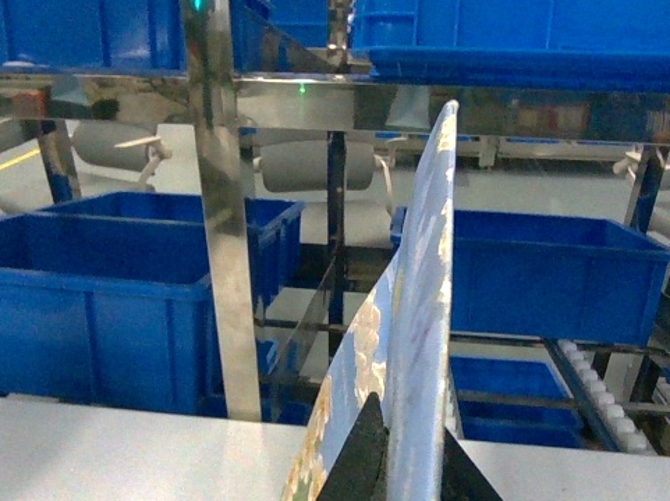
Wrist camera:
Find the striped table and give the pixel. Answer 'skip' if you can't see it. skip
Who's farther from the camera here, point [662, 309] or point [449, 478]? point [662, 309]
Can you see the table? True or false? true
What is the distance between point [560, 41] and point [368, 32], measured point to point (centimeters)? 13.7 cm
